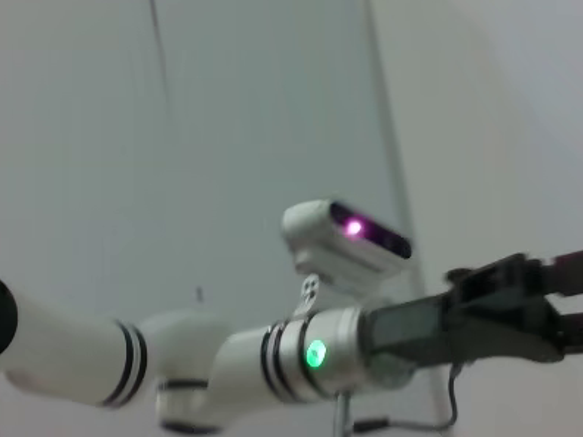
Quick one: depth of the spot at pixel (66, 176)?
approx. 1542 millimeters
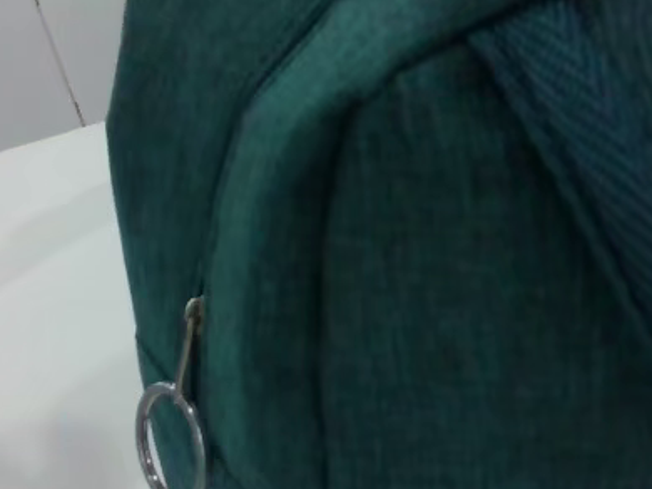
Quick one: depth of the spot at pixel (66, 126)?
approx. 1547 millimeters
